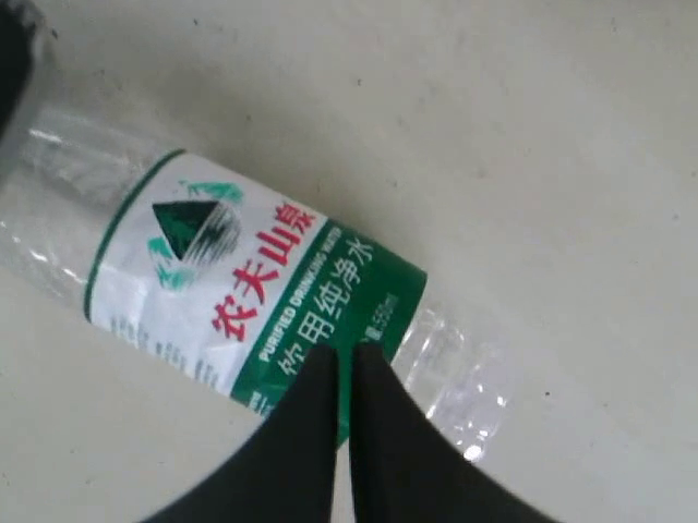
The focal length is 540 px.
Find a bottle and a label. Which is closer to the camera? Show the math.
Bottle: pixel (452, 389), depth: about 20.9 cm
Label: pixel (219, 275), depth: about 16.7 cm
Compare the depths: 16.7 < 20.9
Answer: label
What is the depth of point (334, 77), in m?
0.195
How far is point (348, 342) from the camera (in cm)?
16.4
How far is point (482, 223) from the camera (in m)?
0.196
